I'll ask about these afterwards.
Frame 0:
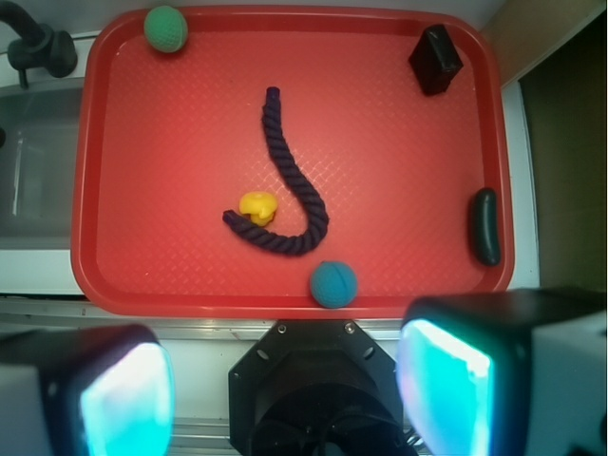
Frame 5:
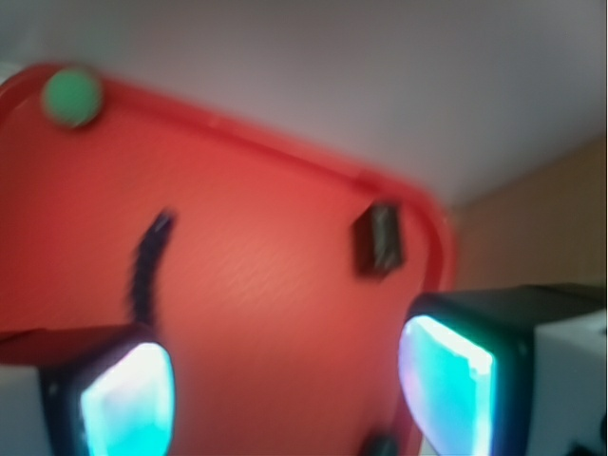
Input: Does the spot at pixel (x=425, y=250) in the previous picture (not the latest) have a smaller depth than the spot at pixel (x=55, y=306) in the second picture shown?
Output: no
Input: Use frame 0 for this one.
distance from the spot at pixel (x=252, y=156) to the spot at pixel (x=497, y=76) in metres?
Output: approximately 0.264 m
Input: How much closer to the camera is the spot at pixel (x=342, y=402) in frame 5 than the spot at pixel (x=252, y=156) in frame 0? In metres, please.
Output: 0.079 m
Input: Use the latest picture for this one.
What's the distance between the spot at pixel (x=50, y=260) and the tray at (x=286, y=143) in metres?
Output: approximately 0.204 m
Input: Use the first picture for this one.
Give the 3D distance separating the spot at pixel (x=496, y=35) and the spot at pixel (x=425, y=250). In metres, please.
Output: approximately 0.234 m
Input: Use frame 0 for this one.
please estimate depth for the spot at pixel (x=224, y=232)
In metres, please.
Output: approximately 0.300 m
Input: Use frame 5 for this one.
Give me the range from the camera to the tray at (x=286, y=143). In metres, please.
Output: approximately 0.264 m
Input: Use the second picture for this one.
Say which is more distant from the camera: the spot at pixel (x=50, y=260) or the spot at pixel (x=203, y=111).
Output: the spot at pixel (x=203, y=111)
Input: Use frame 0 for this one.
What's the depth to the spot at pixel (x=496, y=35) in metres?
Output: approximately 0.296 m
